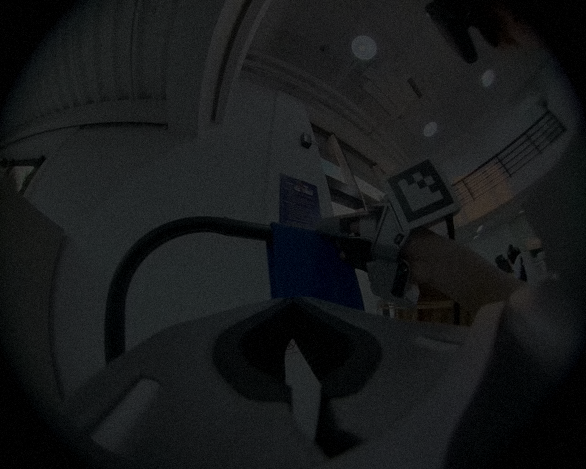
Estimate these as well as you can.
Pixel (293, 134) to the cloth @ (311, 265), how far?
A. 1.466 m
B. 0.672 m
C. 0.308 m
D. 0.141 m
A. 1.466 m
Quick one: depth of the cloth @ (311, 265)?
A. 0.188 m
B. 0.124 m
A. 0.188 m
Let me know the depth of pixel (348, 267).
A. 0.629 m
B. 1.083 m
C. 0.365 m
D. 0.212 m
D. 0.212 m
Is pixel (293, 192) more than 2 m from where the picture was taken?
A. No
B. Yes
A. No
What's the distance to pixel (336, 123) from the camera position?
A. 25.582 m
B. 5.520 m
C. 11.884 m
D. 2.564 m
D. 2.564 m
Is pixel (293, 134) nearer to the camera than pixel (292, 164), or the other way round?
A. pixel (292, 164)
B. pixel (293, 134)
A. pixel (292, 164)
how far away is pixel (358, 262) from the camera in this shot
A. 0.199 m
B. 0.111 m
A. 0.199 m
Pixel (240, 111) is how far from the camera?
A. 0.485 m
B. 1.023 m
B. 1.023 m
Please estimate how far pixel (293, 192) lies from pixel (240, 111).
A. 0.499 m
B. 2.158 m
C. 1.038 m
C. 1.038 m
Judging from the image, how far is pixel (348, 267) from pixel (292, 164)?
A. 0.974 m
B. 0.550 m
A. 0.974 m
